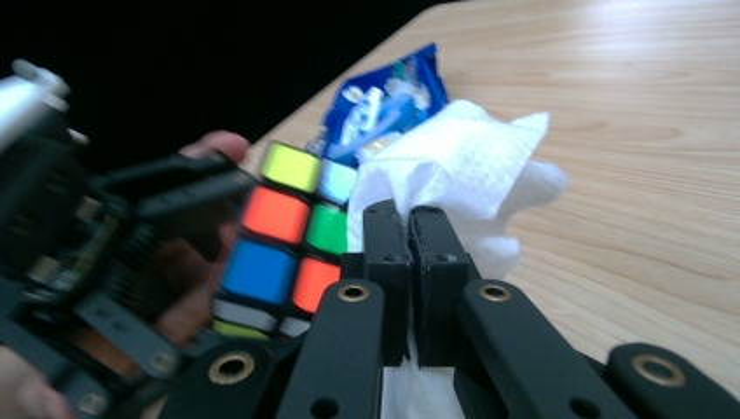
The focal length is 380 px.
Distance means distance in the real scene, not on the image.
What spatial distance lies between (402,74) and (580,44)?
16.4 cm

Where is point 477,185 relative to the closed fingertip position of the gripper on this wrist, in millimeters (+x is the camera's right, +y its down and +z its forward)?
(21, -15, -7)

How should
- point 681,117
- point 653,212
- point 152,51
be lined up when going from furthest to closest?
point 152,51 > point 681,117 > point 653,212

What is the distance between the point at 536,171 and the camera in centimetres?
11.3

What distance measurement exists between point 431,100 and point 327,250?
0.788 feet

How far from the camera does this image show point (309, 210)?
14.2 centimetres

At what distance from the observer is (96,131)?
0.60 meters

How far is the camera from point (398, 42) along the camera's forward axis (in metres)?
0.55

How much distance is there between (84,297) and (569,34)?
42.8cm

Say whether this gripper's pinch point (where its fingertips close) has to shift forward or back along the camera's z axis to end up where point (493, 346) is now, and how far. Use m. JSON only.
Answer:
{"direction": "back", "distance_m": 0.054}

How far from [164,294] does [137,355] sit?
0.06 meters

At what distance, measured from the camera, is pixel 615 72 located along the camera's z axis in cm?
29.4

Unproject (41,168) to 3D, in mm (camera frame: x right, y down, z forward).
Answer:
(-108, -14, 124)

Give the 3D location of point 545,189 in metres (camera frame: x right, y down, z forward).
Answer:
(0.054, -0.006, 0.115)

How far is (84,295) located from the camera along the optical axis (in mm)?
137

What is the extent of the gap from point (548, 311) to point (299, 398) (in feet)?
0.56

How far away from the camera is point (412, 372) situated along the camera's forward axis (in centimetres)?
8.2

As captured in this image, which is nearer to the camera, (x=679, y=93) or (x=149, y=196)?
(x=149, y=196)

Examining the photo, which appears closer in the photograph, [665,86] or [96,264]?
[96,264]

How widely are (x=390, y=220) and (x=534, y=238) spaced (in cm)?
15.4

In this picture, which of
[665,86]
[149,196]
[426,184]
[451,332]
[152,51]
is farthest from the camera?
[152,51]

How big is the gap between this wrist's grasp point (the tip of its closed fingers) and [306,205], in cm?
4.5

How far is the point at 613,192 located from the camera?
0.22 metres

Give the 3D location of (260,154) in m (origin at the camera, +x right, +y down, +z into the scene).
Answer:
(-0.136, -0.071, 0.481)

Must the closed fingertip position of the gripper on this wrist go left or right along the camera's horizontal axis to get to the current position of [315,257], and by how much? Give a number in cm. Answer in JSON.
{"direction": "left", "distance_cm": 2.8}

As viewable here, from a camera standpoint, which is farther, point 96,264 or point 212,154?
point 212,154

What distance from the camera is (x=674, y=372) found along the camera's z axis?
5.4 centimetres
